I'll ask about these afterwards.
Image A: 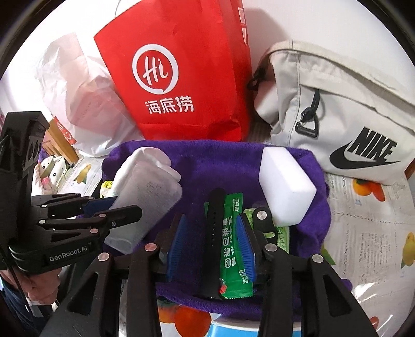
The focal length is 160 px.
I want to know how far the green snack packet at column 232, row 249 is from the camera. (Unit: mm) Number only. 149
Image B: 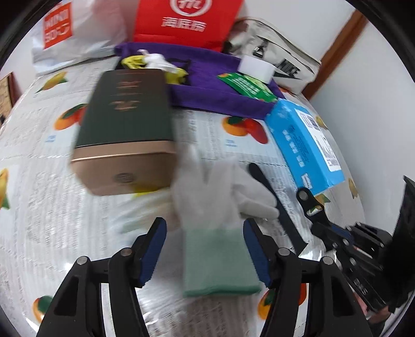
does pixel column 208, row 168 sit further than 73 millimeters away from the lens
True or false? true
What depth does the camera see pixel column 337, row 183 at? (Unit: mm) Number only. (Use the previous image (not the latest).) 191
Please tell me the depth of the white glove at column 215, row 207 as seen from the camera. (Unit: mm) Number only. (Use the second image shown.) 137
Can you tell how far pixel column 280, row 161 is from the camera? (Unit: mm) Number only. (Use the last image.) 226
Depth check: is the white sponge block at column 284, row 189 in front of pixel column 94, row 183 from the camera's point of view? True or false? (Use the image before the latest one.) true
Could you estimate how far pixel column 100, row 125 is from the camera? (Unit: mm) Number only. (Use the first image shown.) 268
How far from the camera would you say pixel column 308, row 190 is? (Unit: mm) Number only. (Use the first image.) 119
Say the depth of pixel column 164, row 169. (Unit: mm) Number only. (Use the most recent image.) 116
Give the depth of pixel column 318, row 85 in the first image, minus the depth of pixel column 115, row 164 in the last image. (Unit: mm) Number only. 43
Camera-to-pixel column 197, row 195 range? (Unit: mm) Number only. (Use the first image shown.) 223
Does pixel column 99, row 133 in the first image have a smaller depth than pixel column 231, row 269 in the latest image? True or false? false
